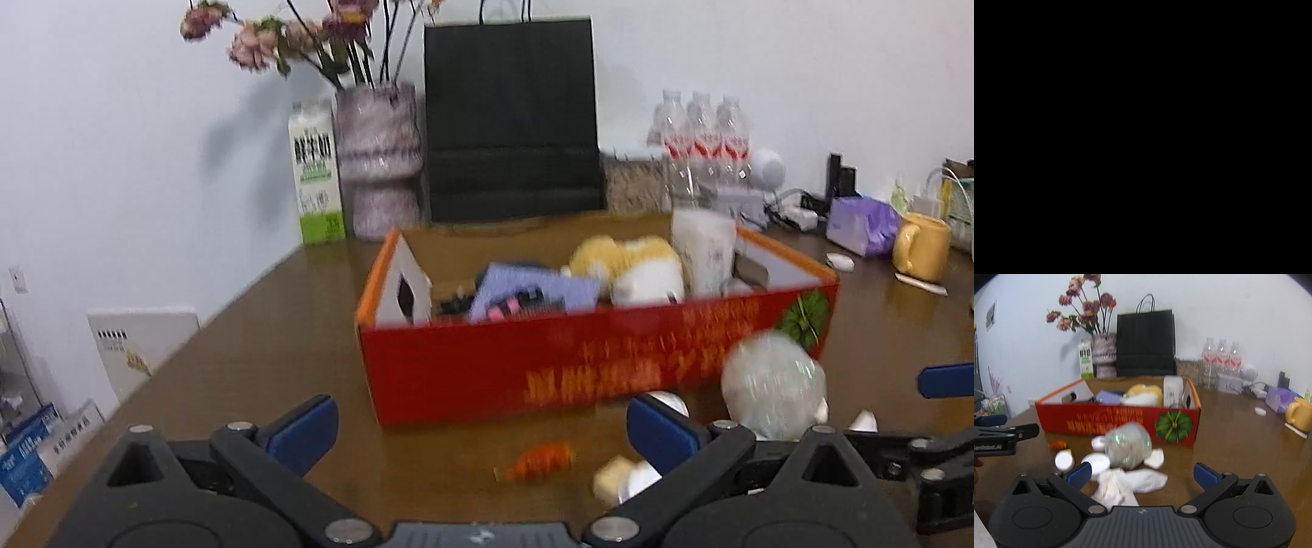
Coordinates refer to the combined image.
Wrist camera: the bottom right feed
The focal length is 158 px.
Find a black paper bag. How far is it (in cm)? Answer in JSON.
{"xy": [1145, 343], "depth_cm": 60.7}
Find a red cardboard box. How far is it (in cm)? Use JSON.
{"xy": [1100, 419], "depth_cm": 26.6}
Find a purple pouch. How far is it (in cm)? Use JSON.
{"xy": [1106, 397], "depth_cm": 39.4}
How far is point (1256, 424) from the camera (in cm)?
33.1
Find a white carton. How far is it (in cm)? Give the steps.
Position in the image: (1172, 394)
Endpoints: (1163, 391), (1183, 391)
Size in the image = 1183 - 1163 = 20 px
Actual size ~ 4.4 cm
Depth = focal length * actual size / size in the image = 158 * 4.4 / 20 = 34.8 cm
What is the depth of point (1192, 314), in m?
0.573
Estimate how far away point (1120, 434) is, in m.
0.196
